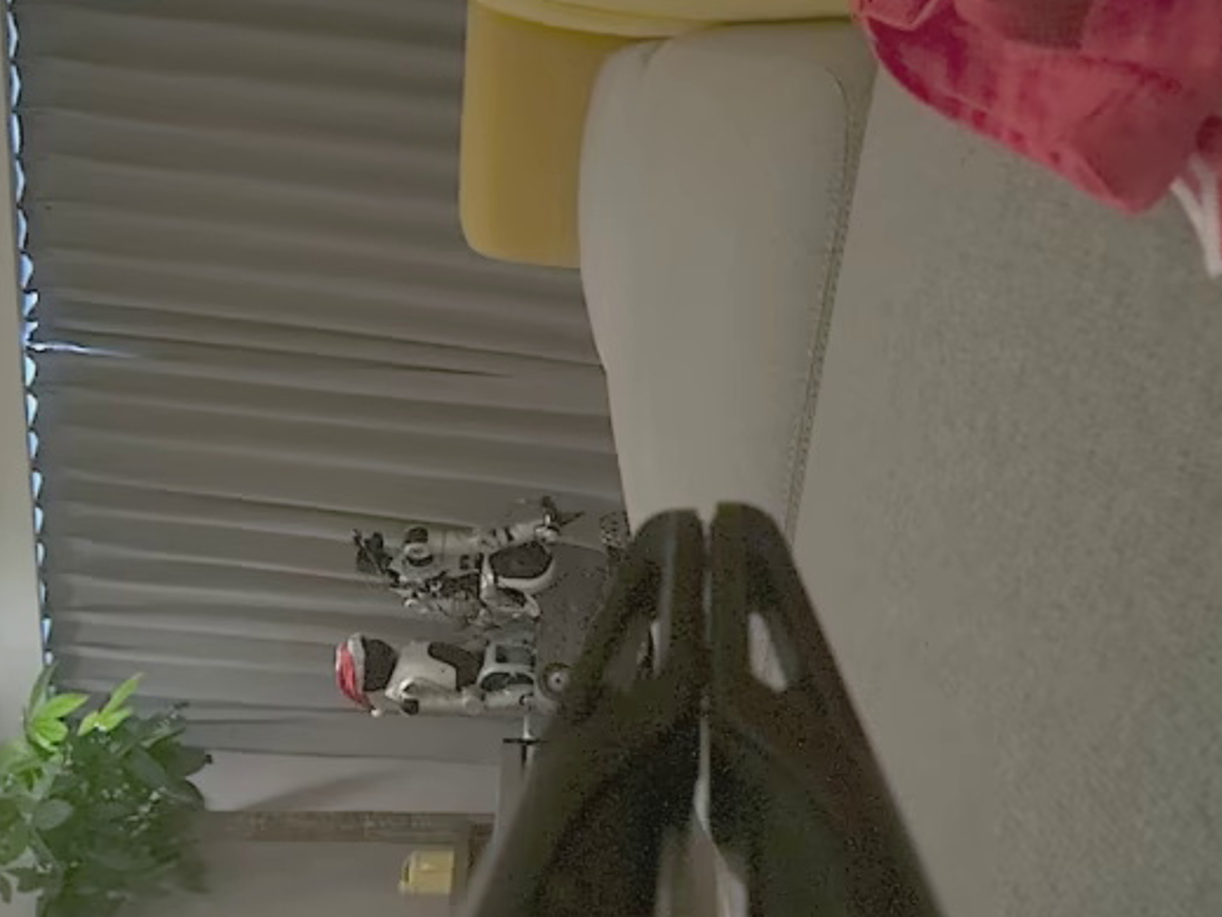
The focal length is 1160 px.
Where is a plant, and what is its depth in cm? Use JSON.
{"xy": [83, 798], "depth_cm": 336.5}
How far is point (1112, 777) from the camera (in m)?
0.21
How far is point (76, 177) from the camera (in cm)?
360.4
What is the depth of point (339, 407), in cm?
391.9
